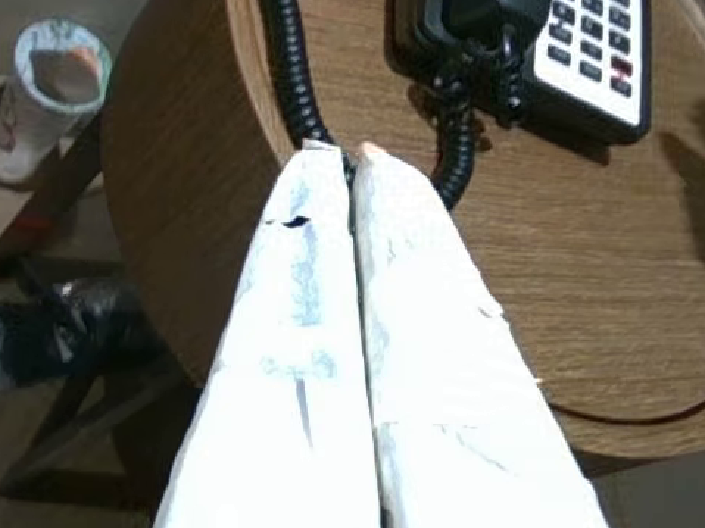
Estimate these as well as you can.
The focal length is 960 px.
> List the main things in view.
White-wrapped gripper fingers, wooden tabletop, black keypad device, coiled black cord, whitish cup-like container
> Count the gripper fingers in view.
Two
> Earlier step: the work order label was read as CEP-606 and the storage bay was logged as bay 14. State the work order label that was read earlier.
CEP-606
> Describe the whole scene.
Two long, tapered gripper fingers wrapped in worn white material reach over a wood-grain surface with a rounded edge. A black device with a keypad and a coiled black cord sits at the top. To the left, past the edge, a whitish cup-like container and some dark, blurry items are visible lower down.
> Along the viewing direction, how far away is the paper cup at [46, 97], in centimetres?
Around 83.2 cm
